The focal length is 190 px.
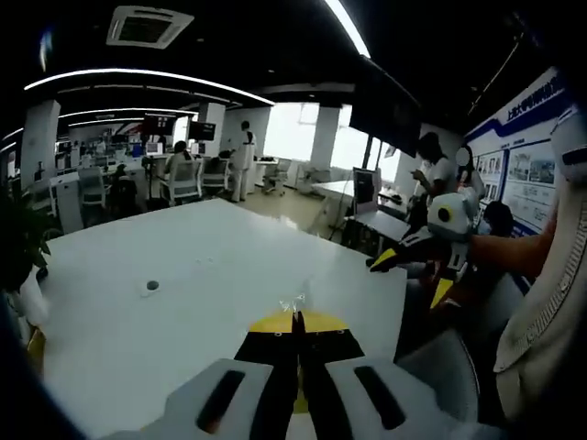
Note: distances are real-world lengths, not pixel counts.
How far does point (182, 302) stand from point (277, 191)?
456.7 cm

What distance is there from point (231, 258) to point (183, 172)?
7.435 feet

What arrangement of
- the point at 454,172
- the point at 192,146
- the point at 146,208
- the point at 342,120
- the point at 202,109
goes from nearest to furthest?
1. the point at 454,172
2. the point at 146,208
3. the point at 192,146
4. the point at 342,120
5. the point at 202,109

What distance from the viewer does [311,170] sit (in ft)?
15.836

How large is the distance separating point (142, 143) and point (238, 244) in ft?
18.327

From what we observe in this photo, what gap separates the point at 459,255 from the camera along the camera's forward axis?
8.16 inches

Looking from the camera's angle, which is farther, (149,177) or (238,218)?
(149,177)

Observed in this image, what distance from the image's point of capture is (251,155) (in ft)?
11.881

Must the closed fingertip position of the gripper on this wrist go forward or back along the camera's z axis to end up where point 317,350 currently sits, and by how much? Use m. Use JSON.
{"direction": "back", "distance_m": 0.061}

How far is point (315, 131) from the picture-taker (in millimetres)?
4827

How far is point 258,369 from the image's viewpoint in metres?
0.052

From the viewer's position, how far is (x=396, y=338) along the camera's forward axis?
0.384 metres

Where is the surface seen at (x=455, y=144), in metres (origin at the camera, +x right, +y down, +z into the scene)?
(3.620, -1.740, 3.096)

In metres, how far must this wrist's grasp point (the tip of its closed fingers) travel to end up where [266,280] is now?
0.462

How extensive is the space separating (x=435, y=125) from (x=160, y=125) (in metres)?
5.637

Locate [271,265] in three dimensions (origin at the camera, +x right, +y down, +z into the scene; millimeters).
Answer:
(-87, 153, 643)

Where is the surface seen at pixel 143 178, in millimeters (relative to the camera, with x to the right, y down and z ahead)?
(-2424, -660, 2296)

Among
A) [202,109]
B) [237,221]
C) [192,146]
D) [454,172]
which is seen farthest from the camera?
[202,109]

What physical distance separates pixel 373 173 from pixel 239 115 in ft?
20.757

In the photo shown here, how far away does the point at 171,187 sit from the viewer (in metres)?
2.171

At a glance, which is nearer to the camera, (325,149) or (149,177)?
(149,177)

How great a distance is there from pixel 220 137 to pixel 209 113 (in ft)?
3.529

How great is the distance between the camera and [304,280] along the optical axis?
1.948 feet

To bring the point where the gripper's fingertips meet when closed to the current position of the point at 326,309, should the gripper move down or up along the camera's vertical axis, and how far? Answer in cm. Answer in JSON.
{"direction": "down", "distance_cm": 18.9}

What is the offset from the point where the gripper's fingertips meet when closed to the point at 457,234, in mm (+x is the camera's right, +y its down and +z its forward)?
(240, -30, 92)

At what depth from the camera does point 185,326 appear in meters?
0.333
